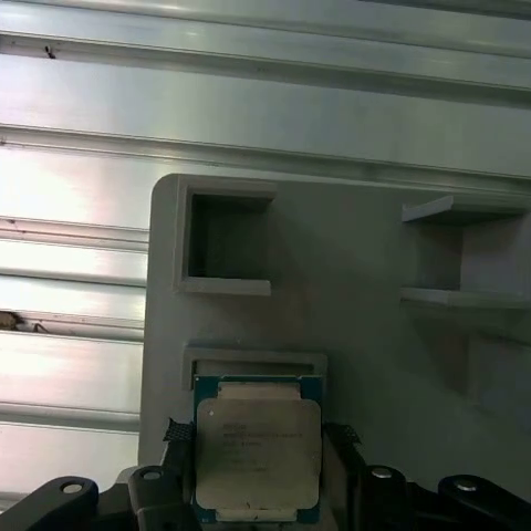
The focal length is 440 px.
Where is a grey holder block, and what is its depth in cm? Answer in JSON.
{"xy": [477, 246], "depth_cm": 17.7}
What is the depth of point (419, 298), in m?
0.169
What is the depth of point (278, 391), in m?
0.154
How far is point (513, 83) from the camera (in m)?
0.195
